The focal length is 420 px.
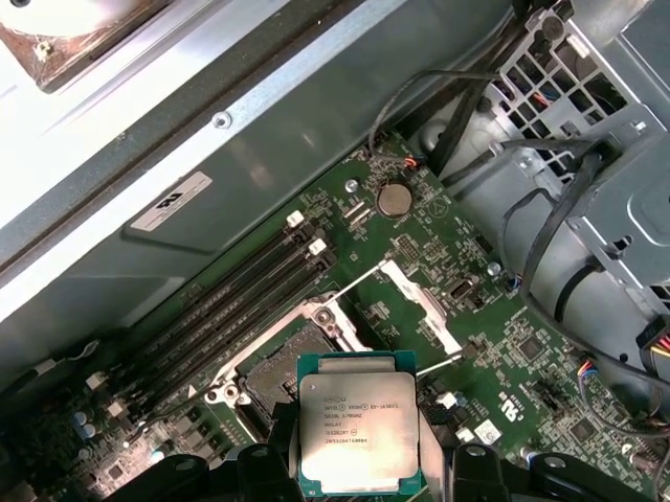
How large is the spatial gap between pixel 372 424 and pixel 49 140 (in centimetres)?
27.7

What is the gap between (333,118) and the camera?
0.606ft

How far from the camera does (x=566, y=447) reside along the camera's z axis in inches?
9.77

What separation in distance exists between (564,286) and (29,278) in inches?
10.77

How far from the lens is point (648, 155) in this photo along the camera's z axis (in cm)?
17.4

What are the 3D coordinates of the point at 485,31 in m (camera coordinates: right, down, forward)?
(0.088, -0.131, 0.240)

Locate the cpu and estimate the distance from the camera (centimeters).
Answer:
(358,433), 14.4 centimeters

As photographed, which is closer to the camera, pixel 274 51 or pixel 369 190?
pixel 274 51

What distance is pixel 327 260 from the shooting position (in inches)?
9.30

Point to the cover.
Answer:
(419,303)

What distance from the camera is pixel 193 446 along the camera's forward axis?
0.242 m

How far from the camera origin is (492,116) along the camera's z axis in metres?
0.272

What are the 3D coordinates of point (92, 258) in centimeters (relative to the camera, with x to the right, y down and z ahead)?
(-8.2, 0.1, 14.0)

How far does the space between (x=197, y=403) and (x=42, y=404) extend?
3.74 inches

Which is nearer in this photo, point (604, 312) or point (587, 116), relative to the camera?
point (587, 116)

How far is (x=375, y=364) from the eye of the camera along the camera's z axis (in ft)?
0.498

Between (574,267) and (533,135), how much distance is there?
88 mm

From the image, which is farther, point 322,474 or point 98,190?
point 322,474

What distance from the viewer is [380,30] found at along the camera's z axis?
0.451 feet
